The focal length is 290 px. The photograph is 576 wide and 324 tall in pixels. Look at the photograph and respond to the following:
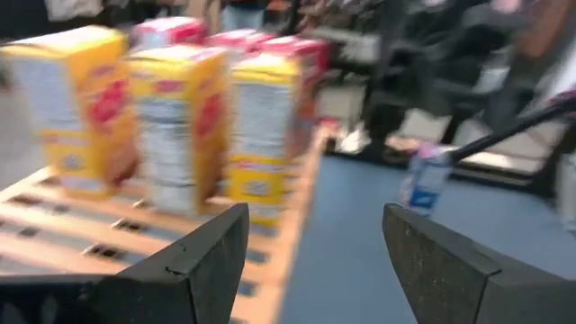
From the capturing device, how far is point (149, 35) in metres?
0.296

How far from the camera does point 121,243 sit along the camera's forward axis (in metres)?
0.207

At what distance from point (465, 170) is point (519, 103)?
1.104 feet

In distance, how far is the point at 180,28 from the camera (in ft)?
1.001

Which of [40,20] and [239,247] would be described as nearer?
[239,247]

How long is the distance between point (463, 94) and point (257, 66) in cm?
28.9

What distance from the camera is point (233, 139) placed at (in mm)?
197

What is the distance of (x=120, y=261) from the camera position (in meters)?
0.196

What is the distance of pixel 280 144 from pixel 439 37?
0.313 meters

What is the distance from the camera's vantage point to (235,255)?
3.48 inches

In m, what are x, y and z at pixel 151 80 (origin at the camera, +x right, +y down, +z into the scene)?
(-0.085, -0.051, 0.177)

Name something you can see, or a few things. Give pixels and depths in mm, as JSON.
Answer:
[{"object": "yellow boxes", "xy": [180, 117], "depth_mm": 188}]

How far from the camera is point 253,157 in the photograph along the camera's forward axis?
20.3cm

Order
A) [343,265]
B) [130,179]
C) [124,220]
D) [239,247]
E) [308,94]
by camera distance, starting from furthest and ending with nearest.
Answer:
[343,265]
[308,94]
[130,179]
[124,220]
[239,247]

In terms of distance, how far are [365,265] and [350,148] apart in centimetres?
31.3

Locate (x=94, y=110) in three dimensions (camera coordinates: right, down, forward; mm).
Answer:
(-146, -41, 216)

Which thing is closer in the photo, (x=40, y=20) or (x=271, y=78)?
(x=271, y=78)

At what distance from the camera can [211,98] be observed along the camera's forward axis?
0.218 meters
